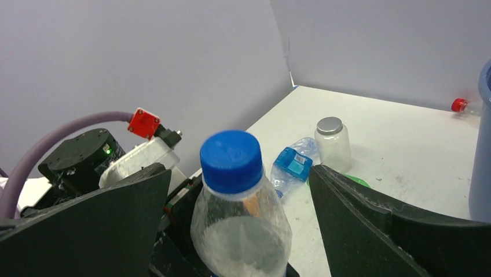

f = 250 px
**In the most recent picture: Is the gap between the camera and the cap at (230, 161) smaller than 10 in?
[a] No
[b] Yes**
b

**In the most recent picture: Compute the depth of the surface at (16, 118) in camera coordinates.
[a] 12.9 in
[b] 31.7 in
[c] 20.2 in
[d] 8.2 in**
c

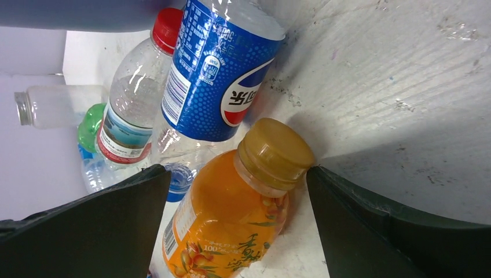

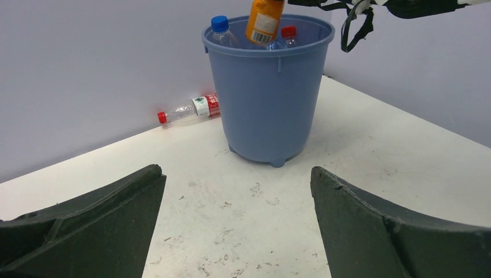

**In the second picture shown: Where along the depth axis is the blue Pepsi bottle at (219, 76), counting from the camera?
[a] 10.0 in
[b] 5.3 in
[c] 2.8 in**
b

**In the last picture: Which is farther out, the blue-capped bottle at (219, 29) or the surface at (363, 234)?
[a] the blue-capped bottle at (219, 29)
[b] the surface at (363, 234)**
a

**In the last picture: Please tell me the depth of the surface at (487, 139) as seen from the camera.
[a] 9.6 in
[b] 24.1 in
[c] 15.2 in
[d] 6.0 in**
b

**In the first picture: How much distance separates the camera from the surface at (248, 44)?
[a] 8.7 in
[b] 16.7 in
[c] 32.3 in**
c

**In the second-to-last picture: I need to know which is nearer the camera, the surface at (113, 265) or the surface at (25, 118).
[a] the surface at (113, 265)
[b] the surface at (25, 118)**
a

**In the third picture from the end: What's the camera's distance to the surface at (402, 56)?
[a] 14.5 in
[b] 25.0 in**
b

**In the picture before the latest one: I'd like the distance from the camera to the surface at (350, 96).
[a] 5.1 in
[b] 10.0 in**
a

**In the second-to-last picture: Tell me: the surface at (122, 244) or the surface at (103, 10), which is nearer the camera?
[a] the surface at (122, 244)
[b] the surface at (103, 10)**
a

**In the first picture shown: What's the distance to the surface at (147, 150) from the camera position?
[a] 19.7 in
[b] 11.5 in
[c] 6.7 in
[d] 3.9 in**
c

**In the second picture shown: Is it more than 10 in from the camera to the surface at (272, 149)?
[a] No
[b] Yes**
a

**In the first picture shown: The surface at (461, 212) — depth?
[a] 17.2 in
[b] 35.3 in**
a

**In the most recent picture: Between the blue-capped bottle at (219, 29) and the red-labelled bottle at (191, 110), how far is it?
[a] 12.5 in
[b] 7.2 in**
a

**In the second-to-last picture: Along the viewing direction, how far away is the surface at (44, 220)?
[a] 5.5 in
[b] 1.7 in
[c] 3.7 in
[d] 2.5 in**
d

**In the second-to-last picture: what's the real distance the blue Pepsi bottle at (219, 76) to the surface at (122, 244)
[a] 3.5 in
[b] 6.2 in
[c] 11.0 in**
a

